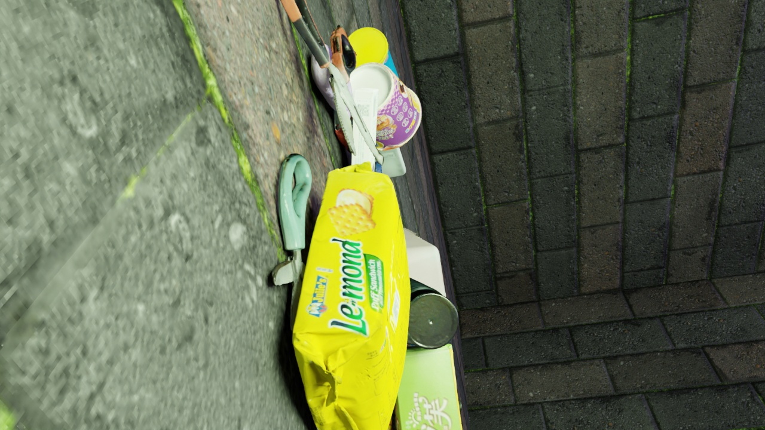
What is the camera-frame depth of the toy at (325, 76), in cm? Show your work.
Edge pixels: (325, 47), (352, 93)
True size parallel to the image plane ≈ 6.3 cm
Size in pixels = √((352 − 325)² + (93 − 47)²) = 53 px
Focal length ≈ 550 px
Depth = focal length × true size / size in pixels = 550 × 6.3 / 53 = 65.4 cm
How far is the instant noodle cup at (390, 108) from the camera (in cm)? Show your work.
Edge pixels: (366, 63), (402, 145)
True size parallel to the image plane ≈ 13.4 cm
Size in pixels = √((402 − 366)² + (145 − 63)²) = 90 px
Depth = focal length × true size / size in pixels = 550 × 13.4 / 90 = 81.9 cm
